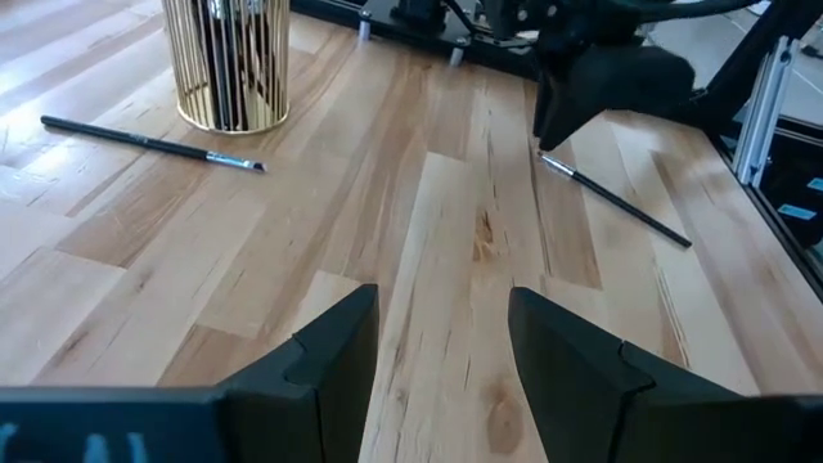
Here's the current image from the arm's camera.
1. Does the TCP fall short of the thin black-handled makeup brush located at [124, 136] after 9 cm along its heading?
Yes
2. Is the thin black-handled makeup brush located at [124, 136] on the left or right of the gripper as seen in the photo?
Left
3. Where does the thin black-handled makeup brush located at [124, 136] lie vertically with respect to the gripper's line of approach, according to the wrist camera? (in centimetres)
2.4 cm up
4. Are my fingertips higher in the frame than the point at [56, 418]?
Yes
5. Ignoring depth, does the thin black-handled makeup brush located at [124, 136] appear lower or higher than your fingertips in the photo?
Higher
